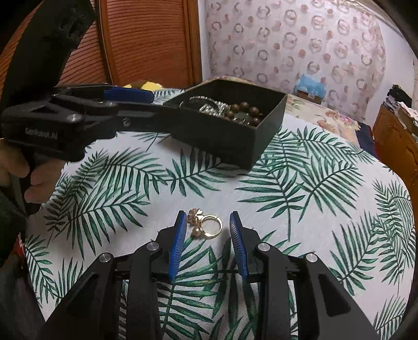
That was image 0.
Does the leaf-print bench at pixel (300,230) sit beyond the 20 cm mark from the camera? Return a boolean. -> false
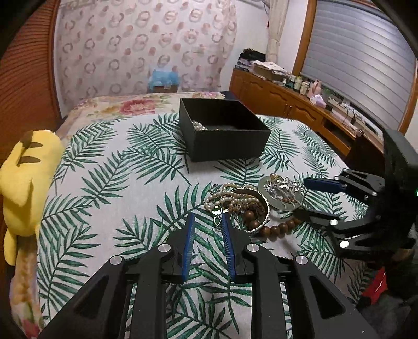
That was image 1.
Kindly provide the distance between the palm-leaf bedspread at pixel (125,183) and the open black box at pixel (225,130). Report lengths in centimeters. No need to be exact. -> 15 cm
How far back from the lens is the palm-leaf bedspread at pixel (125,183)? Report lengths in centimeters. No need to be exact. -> 20 cm
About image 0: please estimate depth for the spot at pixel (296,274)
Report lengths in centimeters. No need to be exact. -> 6 cm
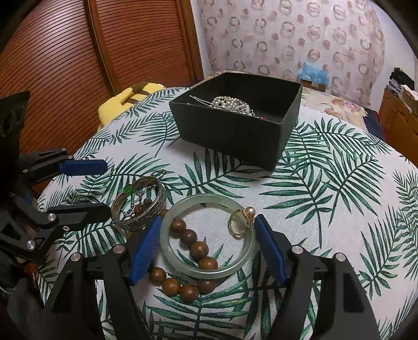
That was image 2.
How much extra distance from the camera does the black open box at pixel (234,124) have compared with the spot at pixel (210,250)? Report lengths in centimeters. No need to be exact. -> 2 cm
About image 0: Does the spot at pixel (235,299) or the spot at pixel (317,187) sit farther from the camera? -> the spot at pixel (317,187)
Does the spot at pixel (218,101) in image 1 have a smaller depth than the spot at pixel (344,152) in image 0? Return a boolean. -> false
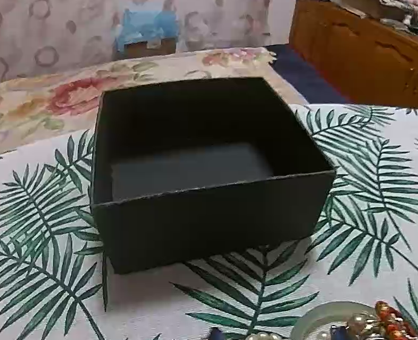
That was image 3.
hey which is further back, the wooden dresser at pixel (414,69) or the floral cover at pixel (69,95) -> the wooden dresser
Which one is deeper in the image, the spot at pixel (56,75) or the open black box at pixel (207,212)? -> the spot at pixel (56,75)
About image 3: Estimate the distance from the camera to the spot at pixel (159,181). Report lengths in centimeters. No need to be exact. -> 24 cm
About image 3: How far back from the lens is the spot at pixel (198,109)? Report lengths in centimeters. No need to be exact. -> 26 cm
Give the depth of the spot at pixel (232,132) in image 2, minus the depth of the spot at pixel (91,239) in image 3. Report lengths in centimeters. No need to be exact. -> -6 cm
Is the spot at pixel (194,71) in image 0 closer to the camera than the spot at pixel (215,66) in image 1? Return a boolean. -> true
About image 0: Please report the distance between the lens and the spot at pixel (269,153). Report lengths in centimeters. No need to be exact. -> 19 cm
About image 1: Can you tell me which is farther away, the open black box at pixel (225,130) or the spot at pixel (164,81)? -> the spot at pixel (164,81)
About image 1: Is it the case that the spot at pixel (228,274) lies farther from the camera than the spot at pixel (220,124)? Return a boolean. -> false
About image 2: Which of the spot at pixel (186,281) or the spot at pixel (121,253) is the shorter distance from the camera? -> the spot at pixel (121,253)
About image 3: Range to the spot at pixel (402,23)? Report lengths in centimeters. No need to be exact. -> 142 cm
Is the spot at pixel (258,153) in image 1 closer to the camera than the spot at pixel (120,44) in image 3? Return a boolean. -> true
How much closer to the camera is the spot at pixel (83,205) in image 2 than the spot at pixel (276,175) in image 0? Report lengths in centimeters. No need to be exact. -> 8 cm
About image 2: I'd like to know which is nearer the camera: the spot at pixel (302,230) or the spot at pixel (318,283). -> the spot at pixel (318,283)
